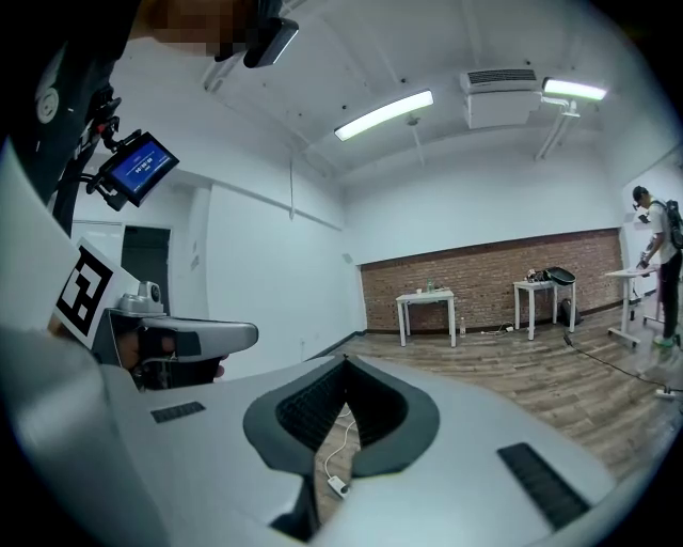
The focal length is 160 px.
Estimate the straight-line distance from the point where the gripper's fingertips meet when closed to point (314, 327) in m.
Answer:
2.333

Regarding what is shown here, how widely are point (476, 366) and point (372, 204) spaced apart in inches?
123.56

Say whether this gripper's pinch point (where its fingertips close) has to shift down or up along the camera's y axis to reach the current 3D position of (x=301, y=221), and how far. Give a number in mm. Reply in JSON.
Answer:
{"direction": "up", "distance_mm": 850}

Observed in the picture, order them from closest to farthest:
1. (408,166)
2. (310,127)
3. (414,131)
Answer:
(414,131), (310,127), (408,166)

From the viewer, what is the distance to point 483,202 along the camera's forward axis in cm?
206.3

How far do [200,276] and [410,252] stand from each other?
3.029 metres

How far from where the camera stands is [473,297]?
2291 millimetres

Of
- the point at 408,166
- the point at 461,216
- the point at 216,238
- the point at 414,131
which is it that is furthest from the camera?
the point at 408,166

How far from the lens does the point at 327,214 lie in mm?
2843

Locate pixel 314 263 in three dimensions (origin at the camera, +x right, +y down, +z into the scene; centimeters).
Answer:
(-47.1, -18.3, 245.6)

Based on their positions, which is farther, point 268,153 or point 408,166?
point 408,166

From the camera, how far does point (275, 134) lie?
6.212 feet

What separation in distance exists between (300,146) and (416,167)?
7.071ft

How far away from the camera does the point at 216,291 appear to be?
49.32 inches

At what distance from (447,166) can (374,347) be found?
11.481ft

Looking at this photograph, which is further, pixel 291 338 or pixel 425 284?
pixel 425 284

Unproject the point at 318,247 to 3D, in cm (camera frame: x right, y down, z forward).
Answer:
(-42.8, -45.5, 259.0)

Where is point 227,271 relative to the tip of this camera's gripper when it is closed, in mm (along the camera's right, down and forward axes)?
(-1128, -86, 1264)

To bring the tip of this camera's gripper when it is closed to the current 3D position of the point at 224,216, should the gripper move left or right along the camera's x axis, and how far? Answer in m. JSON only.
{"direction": "left", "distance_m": 1.214}

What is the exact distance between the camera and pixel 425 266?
8.935 ft

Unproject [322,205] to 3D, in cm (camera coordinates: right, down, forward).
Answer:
(-39.6, -125.1, 275.6)

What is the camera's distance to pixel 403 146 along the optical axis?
2.296m

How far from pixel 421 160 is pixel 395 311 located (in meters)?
2.900

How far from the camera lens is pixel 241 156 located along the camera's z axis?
4.873ft

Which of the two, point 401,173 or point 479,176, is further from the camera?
point 401,173

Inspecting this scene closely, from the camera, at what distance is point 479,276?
2.242 metres

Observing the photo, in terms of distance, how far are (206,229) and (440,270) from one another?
329.4 centimetres
